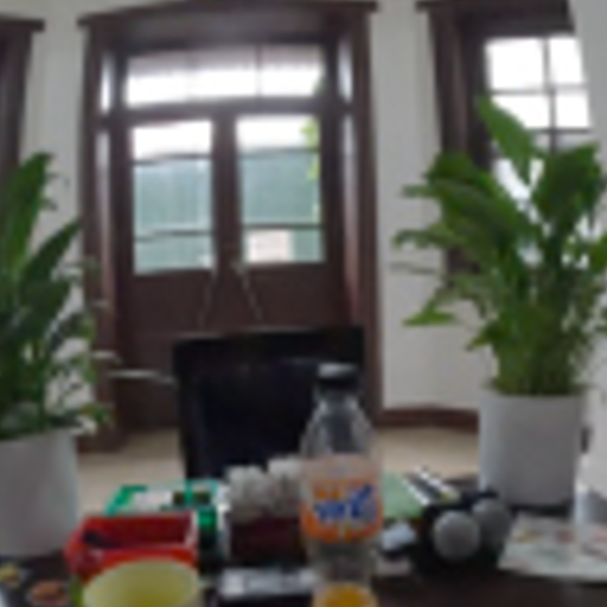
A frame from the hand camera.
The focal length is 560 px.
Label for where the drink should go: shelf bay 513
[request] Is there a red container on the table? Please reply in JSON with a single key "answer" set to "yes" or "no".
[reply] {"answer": "yes"}
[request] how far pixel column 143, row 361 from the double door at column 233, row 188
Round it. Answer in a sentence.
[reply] A straight line from pixel column 143, row 361 to the double door at column 233, row 188 would be 1.2 m long.
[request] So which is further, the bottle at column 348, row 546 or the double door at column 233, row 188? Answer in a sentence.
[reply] For the bottle at column 348, row 546 versus the double door at column 233, row 188, the deeper object is the double door.
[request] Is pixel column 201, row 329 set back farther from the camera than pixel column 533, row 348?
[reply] Yep
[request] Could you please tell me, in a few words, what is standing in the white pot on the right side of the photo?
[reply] A leafy green plant
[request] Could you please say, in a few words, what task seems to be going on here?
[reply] Unclear; perhaps handling tabletop items
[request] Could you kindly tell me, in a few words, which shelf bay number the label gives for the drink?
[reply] Shelf bay 513
